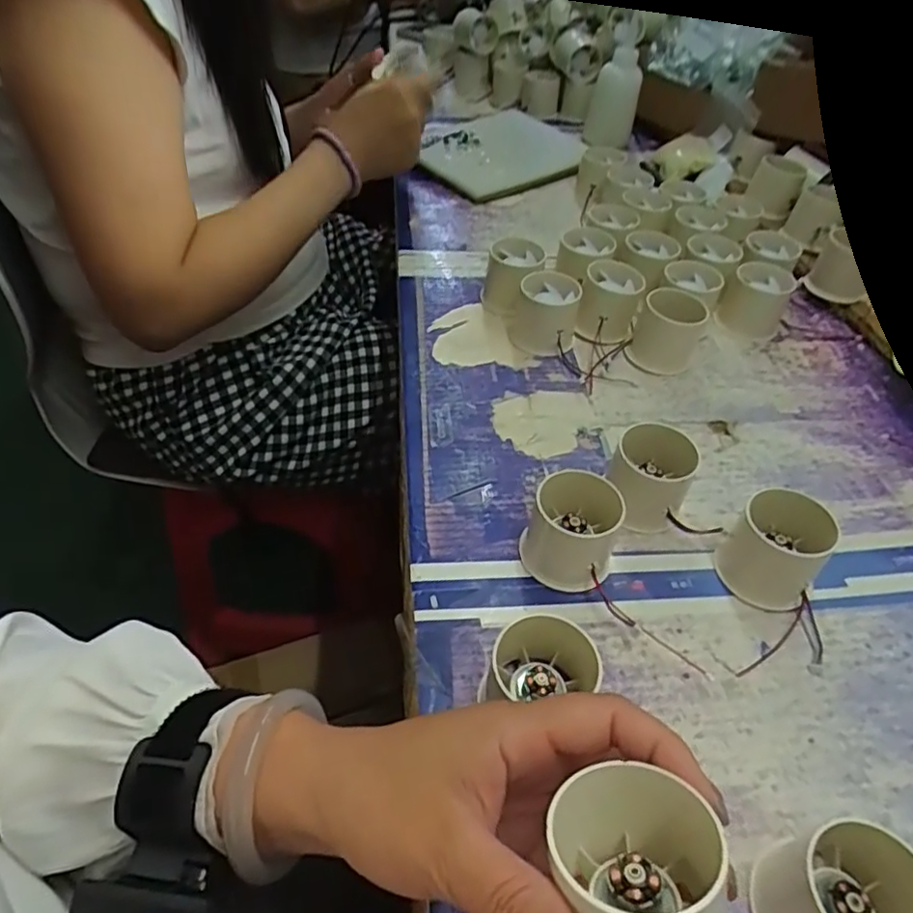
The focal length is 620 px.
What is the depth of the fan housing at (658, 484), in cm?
39.6
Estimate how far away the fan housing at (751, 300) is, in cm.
55.4
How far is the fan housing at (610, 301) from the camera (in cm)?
54.5
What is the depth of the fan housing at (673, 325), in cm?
51.0
